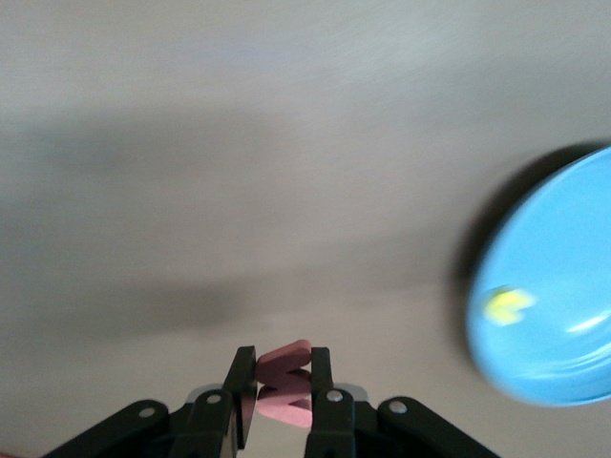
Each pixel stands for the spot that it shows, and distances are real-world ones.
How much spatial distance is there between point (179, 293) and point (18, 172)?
0.106 m

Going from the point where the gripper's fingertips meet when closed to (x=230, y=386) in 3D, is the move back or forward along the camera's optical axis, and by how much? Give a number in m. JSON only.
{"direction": "back", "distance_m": 0.038}

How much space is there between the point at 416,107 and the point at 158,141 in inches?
5.70

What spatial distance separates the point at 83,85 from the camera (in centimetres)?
18.2

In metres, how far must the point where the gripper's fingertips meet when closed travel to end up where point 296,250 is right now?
0.080

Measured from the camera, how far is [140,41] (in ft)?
0.590

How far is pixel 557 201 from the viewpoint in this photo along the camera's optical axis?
23.7cm

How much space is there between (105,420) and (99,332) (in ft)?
0.461

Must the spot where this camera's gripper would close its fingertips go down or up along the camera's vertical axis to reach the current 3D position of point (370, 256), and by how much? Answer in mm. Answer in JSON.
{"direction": "up", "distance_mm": 43}

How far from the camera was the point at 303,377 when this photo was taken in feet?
0.475

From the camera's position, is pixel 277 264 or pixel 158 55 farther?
pixel 277 264

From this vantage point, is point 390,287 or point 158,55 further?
point 390,287

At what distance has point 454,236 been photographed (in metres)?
0.241

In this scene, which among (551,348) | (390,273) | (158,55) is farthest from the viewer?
(551,348)

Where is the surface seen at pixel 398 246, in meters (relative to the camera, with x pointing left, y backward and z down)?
(-0.058, -0.237, 0.010)

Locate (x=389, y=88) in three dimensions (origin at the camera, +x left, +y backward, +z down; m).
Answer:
(-0.045, -0.205, -0.079)

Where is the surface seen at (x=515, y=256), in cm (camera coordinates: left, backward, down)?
(-13.9, -24.6, 1.7)

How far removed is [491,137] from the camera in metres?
0.223

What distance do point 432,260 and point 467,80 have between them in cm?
11.2

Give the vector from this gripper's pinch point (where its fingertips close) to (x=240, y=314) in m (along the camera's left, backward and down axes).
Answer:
(0.032, -0.072, -0.006)

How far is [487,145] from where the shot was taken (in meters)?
0.224

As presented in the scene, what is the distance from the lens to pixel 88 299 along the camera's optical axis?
21.8cm

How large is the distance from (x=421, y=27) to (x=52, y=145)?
20.4 cm

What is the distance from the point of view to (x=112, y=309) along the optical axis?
22.2 centimetres

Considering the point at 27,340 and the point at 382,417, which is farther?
the point at 27,340

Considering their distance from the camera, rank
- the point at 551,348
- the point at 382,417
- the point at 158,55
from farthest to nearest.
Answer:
the point at 551,348
the point at 158,55
the point at 382,417

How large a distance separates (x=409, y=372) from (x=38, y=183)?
265 mm
